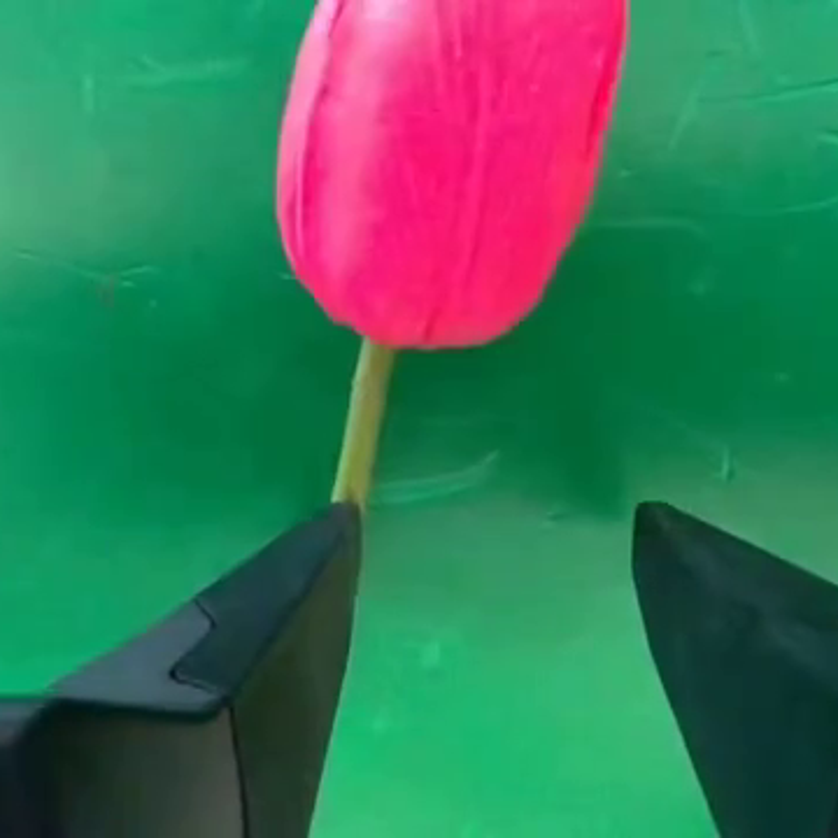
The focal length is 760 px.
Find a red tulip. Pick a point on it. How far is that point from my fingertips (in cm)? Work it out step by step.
Where the fingertips would meet: at (515, 539), depth: about 10.9 cm
Red tulip: at (445, 152), depth: about 8.0 cm
Forward = object depth - fingertip depth = 8.0 - 10.9 = -2.9 cm
Right of the fingertips: about -1.0 cm
Down from the fingertips: about -4.6 cm
Straight-line distance = sqrt(forward^2 + right^2 + down^2) = sqrt((-2.9)^2 + (-1.0)^2 + (-4.6)^2) = 5.5 cm
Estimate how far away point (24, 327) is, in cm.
10.0
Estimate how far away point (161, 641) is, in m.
0.065
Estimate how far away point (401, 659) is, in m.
0.121
